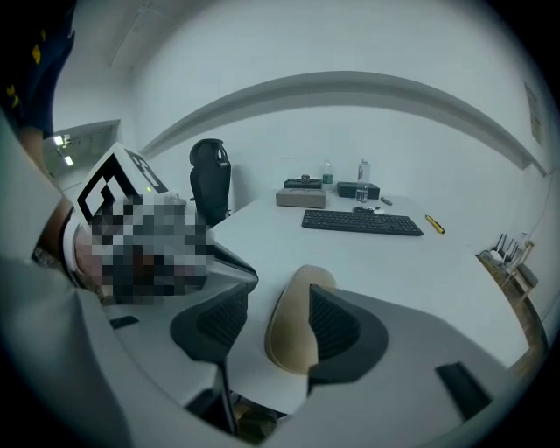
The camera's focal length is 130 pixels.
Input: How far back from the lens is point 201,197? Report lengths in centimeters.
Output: 67.5 cm.
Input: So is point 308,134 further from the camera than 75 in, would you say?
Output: No.
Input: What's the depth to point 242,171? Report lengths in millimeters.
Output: 1044 mm.
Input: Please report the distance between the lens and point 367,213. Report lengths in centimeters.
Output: 49.2 cm.
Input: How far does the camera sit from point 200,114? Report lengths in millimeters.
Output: 841 mm.
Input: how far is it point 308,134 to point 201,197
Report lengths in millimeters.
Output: 772 mm.
